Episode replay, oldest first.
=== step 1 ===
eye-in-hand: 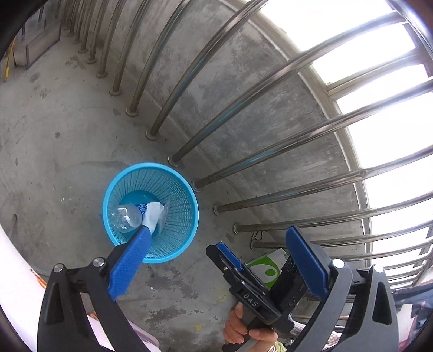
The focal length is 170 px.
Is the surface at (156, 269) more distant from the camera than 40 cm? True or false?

true

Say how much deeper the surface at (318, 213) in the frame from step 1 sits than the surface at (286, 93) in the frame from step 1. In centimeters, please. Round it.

23

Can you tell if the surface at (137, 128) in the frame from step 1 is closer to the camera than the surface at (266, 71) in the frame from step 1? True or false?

false

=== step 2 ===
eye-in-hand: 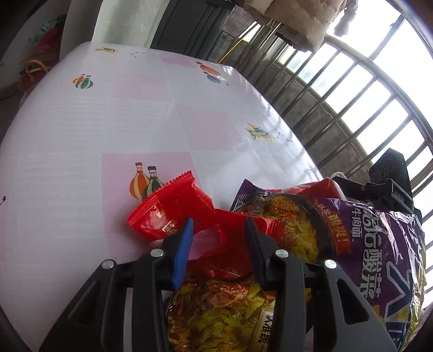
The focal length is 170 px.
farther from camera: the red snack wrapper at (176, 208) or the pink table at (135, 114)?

pink table

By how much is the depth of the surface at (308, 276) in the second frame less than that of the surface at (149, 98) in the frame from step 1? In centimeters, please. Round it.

57

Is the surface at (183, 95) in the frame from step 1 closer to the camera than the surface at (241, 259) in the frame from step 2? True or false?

false

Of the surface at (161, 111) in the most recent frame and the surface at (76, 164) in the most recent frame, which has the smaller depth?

surface at (76, 164) in the most recent frame

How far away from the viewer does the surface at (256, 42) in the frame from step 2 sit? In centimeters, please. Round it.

115

